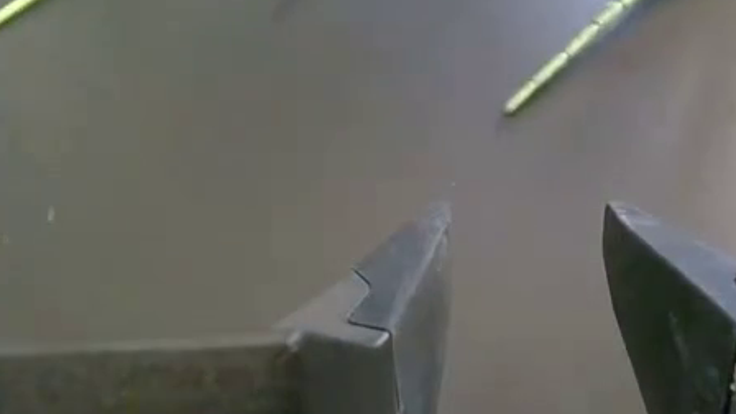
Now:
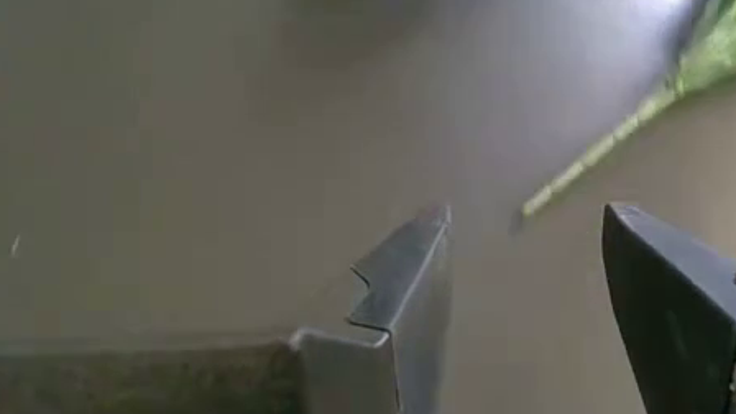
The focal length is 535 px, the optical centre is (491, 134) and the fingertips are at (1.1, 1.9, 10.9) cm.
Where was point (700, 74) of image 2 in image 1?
out of view
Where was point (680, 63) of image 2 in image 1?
out of view
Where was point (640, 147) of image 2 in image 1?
[628, 29]
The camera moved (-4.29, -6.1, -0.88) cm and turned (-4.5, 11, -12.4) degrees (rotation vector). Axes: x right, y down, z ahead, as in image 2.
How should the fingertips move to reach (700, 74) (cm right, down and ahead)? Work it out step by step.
In image 1: out of view, so can't triangulate
Depth by eye: about 26.9 cm
Right of the camera = (x - centre x) * depth / focal length = (700 - 491) * 26.9 / 535 = 10.5 cm
Down from the camera = (y - centre y) * depth / focal length = (74 - 134) * 26.9 / 535 = -3.0 cm
Offset = (right, down, depth) - fingertips = (10.5, -3.0, 26.9) - (1.1, 1.9, 10.9) = (9.4, -4.9, 16.0) cm
Between the fingers? no
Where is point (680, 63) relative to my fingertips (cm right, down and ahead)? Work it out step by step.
In image 1: out of view, so can't triangulate
Depth by eye: about 27.5 cm
Right of the camera = (x - centre x) * depth / focal length = (680 - 491) * 27.5 / 535 = 9.7 cm
Down from the camera = (y - centre y) * depth / focal length = (63 - 134) * 27.5 / 535 = -3.6 cm
Offset = (right, down, depth) - fingertips = (9.7, -3.6, 27.5) - (1.1, 1.9, 10.9) = (8.6, -5.5, 16.6) cm
Between the fingers? no
